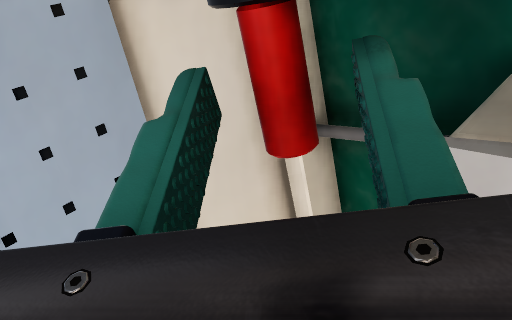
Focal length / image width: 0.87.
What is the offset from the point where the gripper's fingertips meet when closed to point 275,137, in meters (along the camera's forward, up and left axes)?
(-0.009, -0.020, 0.003)

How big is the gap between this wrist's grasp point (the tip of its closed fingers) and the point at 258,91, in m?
0.02

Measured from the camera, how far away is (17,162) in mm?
339

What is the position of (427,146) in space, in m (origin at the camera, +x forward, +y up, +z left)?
(0.092, 0.003, -0.035)

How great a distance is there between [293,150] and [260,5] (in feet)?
0.15

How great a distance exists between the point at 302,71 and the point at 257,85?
1.4 cm

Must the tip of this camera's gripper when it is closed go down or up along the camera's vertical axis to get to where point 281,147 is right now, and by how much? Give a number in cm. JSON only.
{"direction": "down", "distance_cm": 2.3}

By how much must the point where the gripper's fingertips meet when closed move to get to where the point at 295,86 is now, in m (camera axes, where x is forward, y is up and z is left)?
(-0.016, -0.005, -0.003)

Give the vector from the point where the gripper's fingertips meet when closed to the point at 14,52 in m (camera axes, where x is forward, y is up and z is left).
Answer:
(0.178, 0.052, 0.186)

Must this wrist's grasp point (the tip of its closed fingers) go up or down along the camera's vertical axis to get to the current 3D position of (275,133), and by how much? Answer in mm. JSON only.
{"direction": "down", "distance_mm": 19}

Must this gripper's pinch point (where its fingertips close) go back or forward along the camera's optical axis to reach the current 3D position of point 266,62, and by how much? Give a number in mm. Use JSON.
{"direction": "back", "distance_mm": 19}

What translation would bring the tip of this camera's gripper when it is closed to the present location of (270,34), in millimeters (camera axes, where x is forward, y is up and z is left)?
(-23, 9, 5)

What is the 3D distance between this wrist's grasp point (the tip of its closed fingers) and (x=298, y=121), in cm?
2.0

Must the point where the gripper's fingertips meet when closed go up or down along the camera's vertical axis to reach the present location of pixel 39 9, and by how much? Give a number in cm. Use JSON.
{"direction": "up", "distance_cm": 8.6}

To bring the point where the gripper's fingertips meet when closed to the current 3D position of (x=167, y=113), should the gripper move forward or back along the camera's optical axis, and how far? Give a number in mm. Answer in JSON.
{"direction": "back", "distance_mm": 22}

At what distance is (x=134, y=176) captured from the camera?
108mm

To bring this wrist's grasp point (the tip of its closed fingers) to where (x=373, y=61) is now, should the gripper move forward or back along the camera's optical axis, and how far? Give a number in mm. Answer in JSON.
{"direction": "back", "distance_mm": 26}

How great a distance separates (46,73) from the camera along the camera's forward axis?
0.35m

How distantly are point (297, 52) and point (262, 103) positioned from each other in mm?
19

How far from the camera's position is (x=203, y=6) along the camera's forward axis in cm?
47.1
